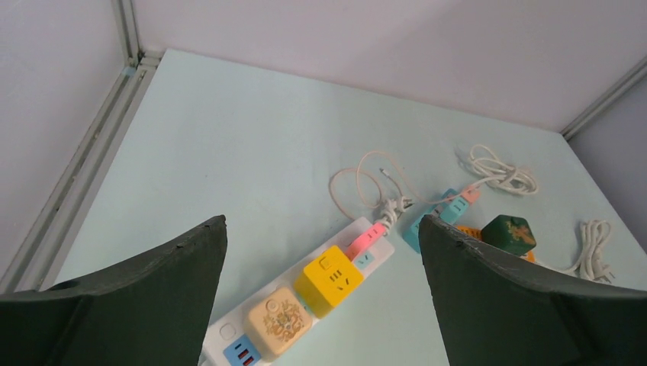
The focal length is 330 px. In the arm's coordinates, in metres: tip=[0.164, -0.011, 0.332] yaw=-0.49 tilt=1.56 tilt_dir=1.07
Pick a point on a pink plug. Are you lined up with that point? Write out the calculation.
Pink plug: at (365, 240)
Where the gripper would land, going straight down: (254, 365)
Offset right in the image: about 0.122 m
Offset up in the image: about 0.142 m
Image right, in the arm's axes = (cos(yaw), sin(yaw)) = (cos(-0.49), sin(-0.49)) = (0.882, -0.471)
Image up, in the arm's axes = (-sin(yaw), cos(yaw)) = (0.471, 0.882)
Move = offset right * image right + offset up * image up = 0.122 * (0.882, -0.471) + 0.142 * (0.471, 0.882) = (0.174, 0.068) m
Target = tip + move = (0.164, -0.011) + (0.174, 0.068) = (0.338, 0.057) m
Distance to move = sqrt(0.174^2 + 0.068^2) = 0.187 m
Lined up (within 0.02 m)? 0.187 >= 0.02, so no
